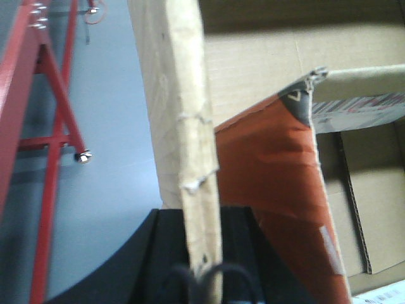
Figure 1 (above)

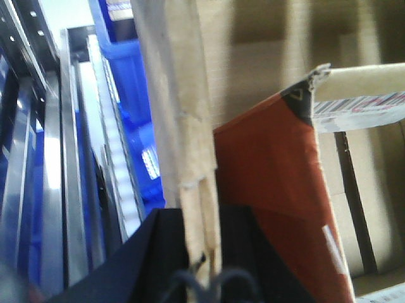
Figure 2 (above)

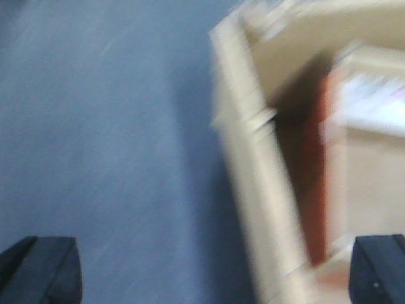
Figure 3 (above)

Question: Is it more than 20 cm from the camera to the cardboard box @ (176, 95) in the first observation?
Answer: Nope.

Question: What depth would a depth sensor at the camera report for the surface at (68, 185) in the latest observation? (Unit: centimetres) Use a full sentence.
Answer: Judging by eye, the surface at (68, 185) in the latest observation is 43.8 cm from the camera.

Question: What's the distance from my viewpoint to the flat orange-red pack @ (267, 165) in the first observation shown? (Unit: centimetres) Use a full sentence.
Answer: The camera's distance to the flat orange-red pack @ (267, 165) in the first observation shown comes out to 19.1 cm.

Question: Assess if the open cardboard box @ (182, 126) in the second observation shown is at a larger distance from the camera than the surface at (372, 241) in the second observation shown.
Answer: Nope.

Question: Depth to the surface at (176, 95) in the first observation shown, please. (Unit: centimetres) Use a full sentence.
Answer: The camera's distance to the surface at (176, 95) in the first observation shown comes out to 9.9 cm.

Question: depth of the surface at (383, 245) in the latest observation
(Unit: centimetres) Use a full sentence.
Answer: Along the camera's viewing axis, the surface at (383, 245) in the latest observation is 9.7 cm out.

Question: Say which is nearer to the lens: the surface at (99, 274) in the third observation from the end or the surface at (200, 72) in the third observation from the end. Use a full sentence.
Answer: When the surface at (99, 274) in the third observation from the end and the surface at (200, 72) in the third observation from the end are compared by distance to the camera, the closer is the surface at (99, 274) in the third observation from the end.

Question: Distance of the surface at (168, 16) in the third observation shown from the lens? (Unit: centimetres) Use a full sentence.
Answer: The estimated depth of the surface at (168, 16) in the third observation shown from the camera is 51.6 cm.

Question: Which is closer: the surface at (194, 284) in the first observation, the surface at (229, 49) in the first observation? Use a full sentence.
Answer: In the comparison between the surface at (194, 284) in the first observation and the surface at (229, 49) in the first observation, the closer to the camera is the surface at (194, 284) in the first observation.

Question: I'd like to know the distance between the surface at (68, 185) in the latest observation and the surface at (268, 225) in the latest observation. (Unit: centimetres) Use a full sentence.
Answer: The surface at (268, 225) in the latest observation lies at a distance from the surface at (68, 185) in the latest observation of about 26.4 cm.

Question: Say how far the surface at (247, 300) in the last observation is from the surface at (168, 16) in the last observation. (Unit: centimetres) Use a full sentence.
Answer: The segment joining the surface at (247, 300) in the last observation and the surface at (168, 16) in the last observation has a length of 32.2 cm.

